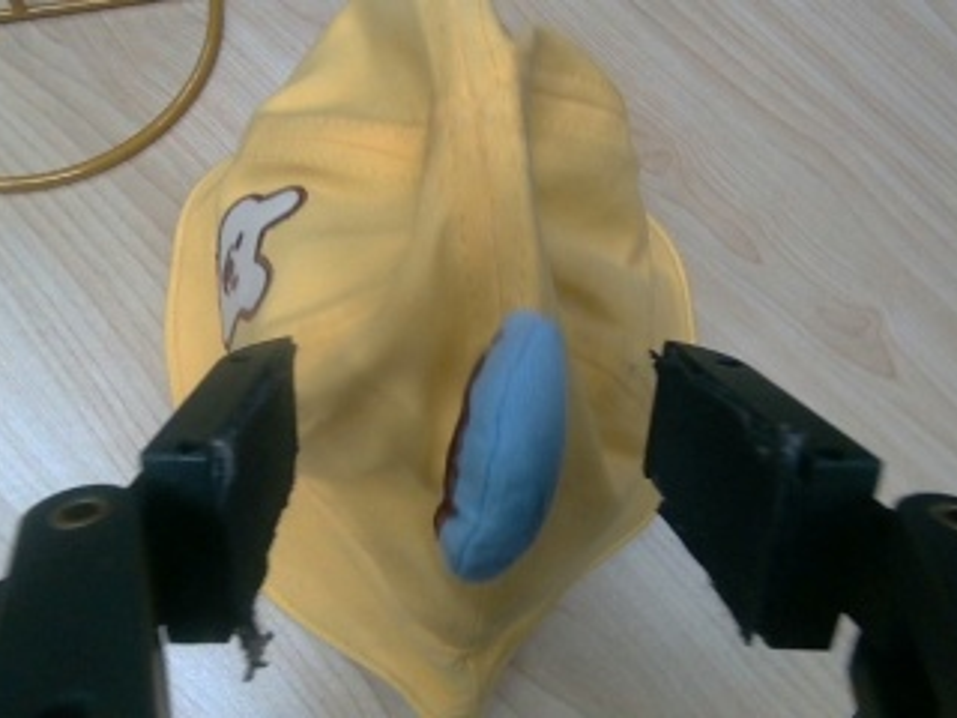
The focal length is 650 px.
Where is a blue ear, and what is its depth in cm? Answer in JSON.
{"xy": [506, 447], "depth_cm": 10.1}
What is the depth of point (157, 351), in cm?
23.5
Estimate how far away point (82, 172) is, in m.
0.247
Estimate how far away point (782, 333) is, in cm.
25.6
